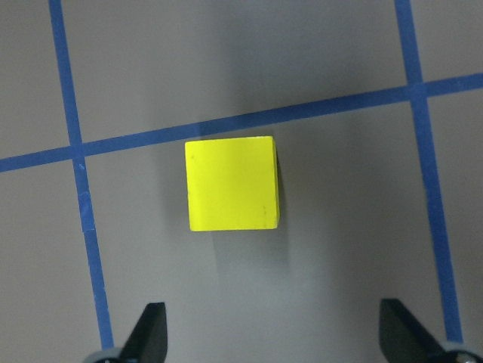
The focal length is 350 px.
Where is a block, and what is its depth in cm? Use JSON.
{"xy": [232, 179], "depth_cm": 20.3}
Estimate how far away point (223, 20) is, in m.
0.251
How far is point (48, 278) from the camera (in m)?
0.280
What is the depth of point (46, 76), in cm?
27.2
